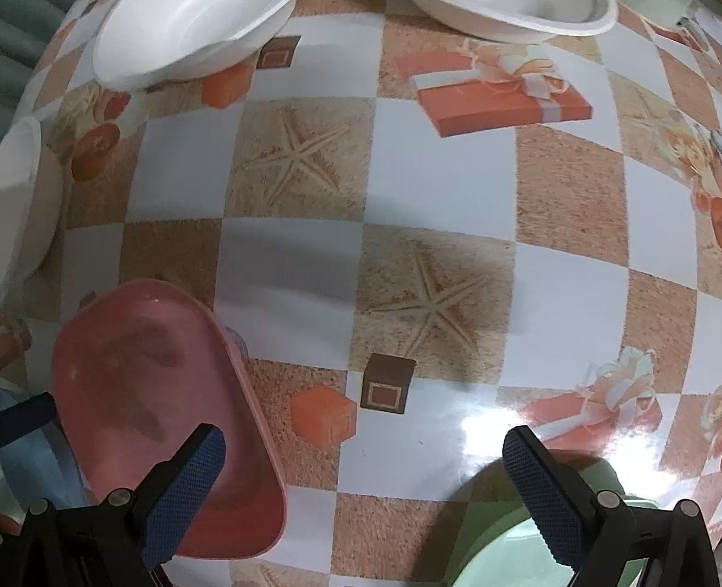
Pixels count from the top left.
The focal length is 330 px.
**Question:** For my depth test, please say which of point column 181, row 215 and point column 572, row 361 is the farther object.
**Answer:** point column 181, row 215

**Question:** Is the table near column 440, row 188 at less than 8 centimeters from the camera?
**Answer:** no

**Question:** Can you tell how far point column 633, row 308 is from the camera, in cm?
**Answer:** 16.9 centimeters

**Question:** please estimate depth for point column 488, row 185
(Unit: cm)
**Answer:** 18.6 centimeters

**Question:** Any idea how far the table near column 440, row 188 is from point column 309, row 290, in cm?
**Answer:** 10.0 centimeters

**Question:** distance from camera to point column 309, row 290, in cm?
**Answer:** 20.2 centimeters

